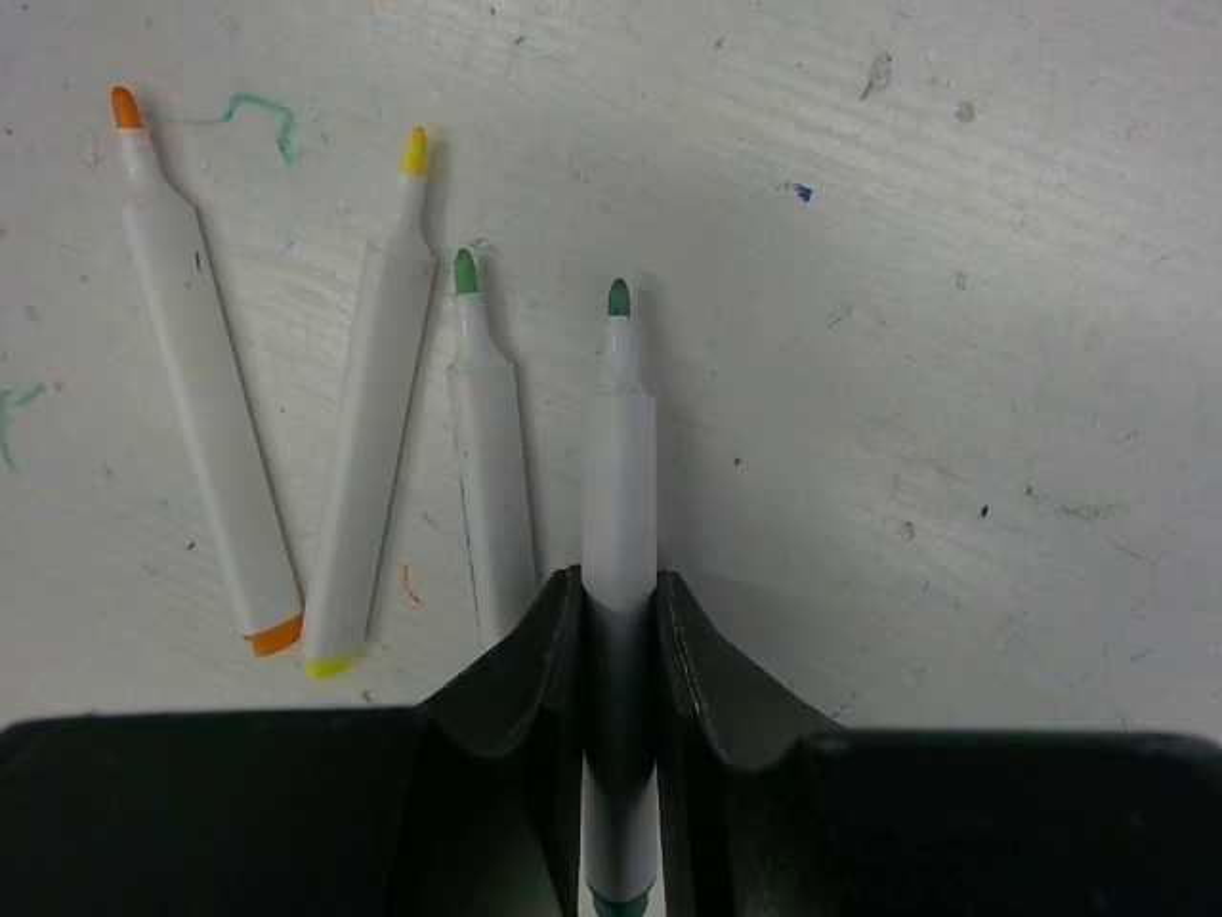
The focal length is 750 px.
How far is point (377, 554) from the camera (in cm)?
15.8
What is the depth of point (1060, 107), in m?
0.116
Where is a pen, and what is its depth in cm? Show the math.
Location: (163, 224)
Edges: (124, 88), (278, 651)
Apparent span = sqrt((278 - 124)^2 + (651 - 88)^2) = 584 px
True span ≈ 11.2 cm
Distance = focal length * true span / apparent span = 750 * 11.2 / 584 = 14.4 cm
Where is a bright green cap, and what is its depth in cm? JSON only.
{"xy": [464, 266], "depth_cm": 13.3}
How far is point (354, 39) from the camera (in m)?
0.129
